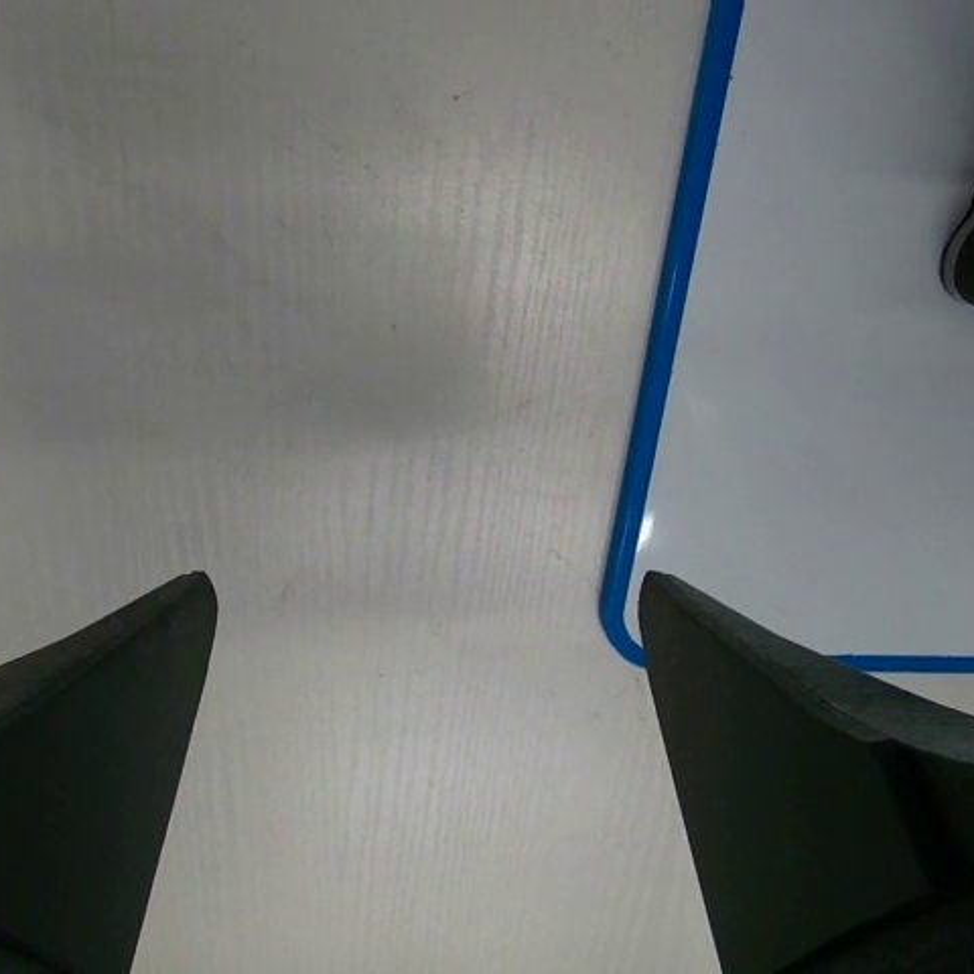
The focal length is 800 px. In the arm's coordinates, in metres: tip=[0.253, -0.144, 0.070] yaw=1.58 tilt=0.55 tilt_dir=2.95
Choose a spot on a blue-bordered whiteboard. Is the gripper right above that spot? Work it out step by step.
Blue-bordered whiteboard: at (855, 467)
Where the gripper would land: (396, 481)
Error right in the picture ≈ 0.130 m
Error up in the picture ≈ 0.000 m
Picture right, in the arm's axes = (cos(yaw), sin(yaw)) = (cos(1.58), sin(1.58)) = (-0.009, 1.000)
Picture up, in the arm's axes = (-sin(yaw), cos(yaw)) = (-1.000, -0.009)
Move = error right · picture right + error up · picture up = 0.130 · (-0.009, 1.000) + 0.000 · (-1.000, -0.009) = (-0.001, 0.130) m
Goal = tip + move = (0.253, -0.144) + (-0.001, 0.130) = (0.252, -0.014) m
Length of the move = √((-0.001)² + 0.130²) = 0.130 m
Lined up (within 0.02 m)? 0.130 ≥ 0.02, so no
